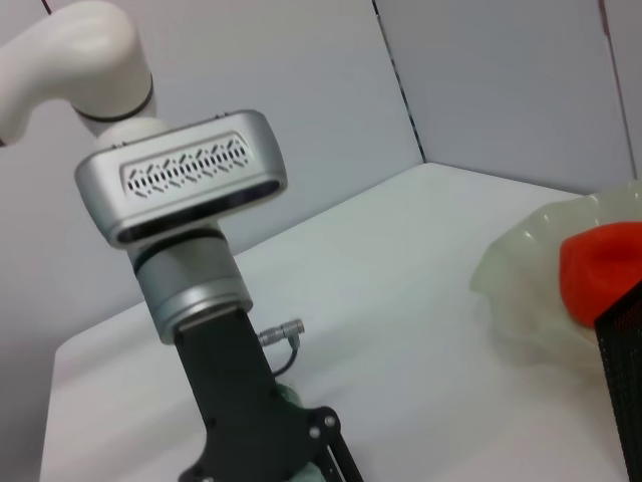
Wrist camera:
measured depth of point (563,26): 22 in
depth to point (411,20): 31 in
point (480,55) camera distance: 27 in
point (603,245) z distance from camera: 17 in
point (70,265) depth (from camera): 32 in
